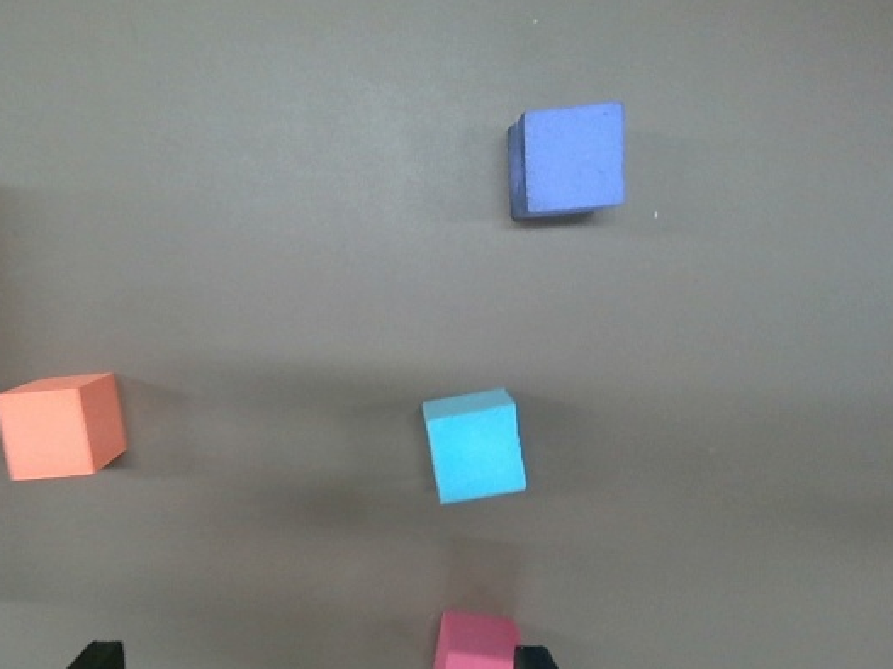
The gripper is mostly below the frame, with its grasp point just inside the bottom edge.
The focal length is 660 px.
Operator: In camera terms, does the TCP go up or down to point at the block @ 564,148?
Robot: up
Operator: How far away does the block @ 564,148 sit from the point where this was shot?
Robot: 38.7 cm
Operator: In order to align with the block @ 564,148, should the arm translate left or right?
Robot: right
